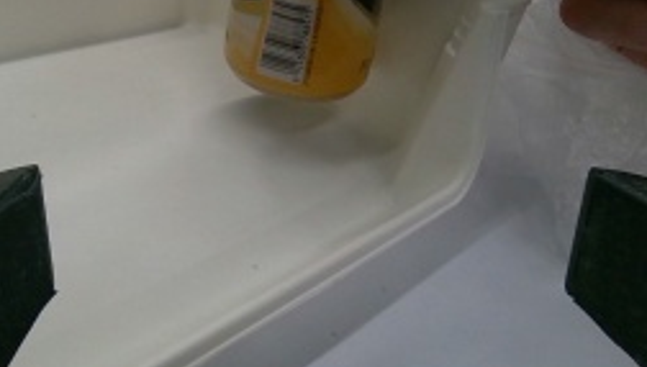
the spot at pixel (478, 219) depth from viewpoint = 22.8cm
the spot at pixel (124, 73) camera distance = 26.0cm
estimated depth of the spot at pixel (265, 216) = 20.6cm
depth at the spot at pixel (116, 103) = 24.1cm
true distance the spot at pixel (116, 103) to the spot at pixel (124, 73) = 2.6cm
